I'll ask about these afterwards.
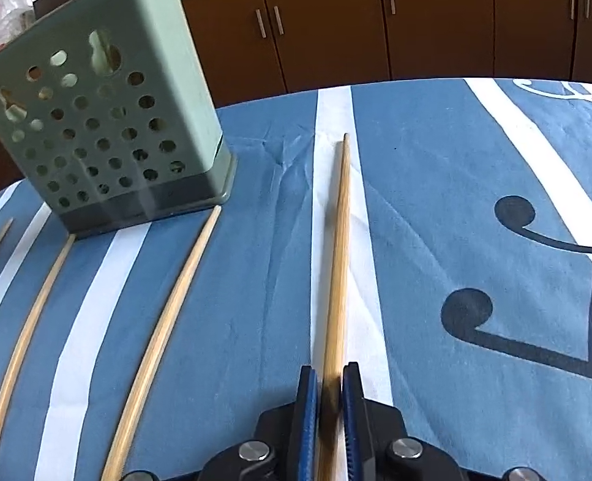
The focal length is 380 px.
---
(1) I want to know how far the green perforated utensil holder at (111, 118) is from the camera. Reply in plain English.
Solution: 0.175 metres, roughly.
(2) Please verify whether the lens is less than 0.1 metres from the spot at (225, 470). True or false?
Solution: True
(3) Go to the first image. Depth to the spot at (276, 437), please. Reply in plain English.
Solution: 0.084 metres or so.
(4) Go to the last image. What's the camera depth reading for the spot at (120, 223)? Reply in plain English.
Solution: Estimated at 0.226 metres.
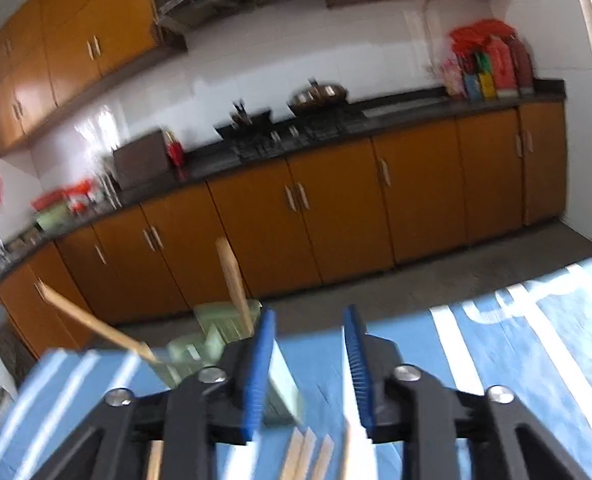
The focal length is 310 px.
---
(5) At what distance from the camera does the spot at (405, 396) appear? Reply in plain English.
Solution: About 0.071 metres from the camera.
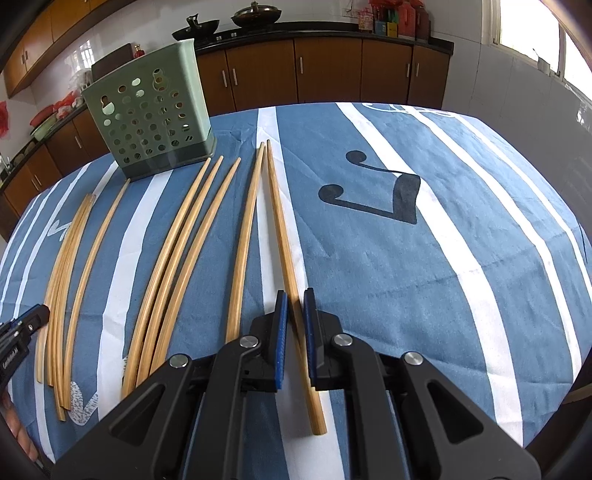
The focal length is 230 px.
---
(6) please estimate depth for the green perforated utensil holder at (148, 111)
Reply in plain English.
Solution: Somewhere near 0.170 metres.
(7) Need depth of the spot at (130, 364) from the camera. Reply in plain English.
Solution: About 0.097 metres.
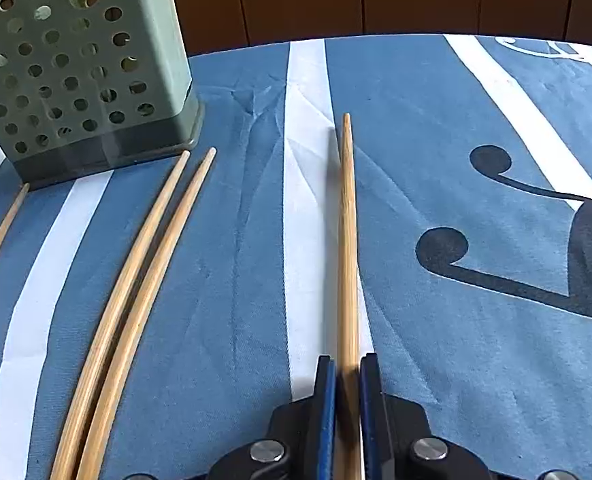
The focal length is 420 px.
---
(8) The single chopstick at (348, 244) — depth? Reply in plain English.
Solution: 0.157 metres or so.
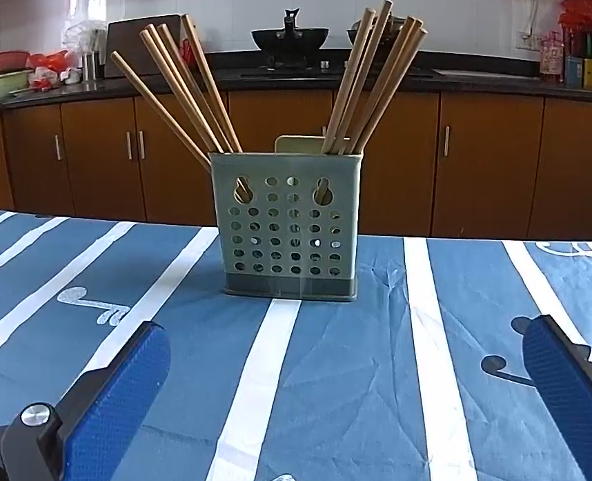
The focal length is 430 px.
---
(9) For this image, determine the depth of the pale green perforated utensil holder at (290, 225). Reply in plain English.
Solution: About 0.373 metres from the camera.
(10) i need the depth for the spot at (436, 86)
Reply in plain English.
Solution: Looks like 1.333 metres.
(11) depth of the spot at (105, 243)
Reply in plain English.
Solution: It's roughly 0.513 metres from the lens.
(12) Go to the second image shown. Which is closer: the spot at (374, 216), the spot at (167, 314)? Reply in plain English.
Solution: The spot at (374, 216) is closer.
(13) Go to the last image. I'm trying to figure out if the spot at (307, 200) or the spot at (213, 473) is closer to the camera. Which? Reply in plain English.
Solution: The spot at (213, 473) sits closer.
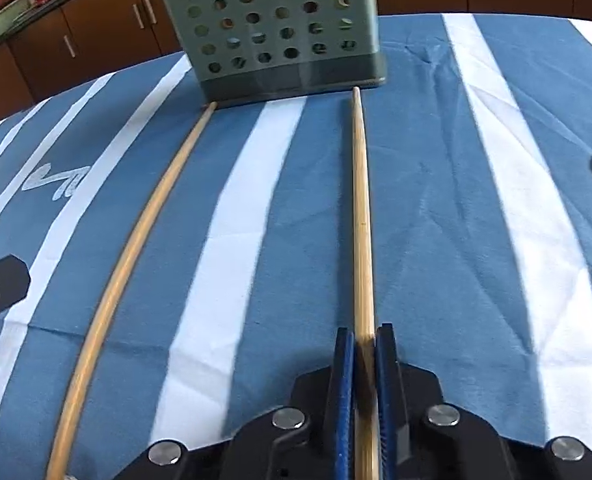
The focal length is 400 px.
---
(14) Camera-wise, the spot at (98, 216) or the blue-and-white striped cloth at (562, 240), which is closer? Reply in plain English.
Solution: That would be the blue-and-white striped cloth at (562, 240).
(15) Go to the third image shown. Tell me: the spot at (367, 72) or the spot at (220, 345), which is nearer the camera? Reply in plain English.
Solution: The spot at (220, 345) is nearer.
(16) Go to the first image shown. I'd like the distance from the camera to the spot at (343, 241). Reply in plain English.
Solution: Somewhere near 0.172 metres.
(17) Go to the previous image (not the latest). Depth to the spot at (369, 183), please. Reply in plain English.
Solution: 1.508 metres.
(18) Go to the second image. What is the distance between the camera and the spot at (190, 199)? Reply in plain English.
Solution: The depth is 1.384 metres.
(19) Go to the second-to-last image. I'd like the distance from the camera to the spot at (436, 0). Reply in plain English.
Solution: Maybe 1.670 metres.
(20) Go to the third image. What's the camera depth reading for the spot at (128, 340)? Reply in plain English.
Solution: That's 0.112 metres.
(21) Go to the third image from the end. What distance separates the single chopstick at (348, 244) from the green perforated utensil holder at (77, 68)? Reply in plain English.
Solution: They're about 0.162 metres apart.
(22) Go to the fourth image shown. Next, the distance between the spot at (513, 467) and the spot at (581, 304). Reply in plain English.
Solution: That's roughly 0.069 metres.
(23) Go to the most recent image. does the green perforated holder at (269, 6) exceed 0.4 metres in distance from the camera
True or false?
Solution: False
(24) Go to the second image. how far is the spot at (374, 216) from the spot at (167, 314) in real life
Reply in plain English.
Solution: About 1.274 metres apart.
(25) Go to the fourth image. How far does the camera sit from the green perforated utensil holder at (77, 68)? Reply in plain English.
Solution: The depth is 0.181 metres.
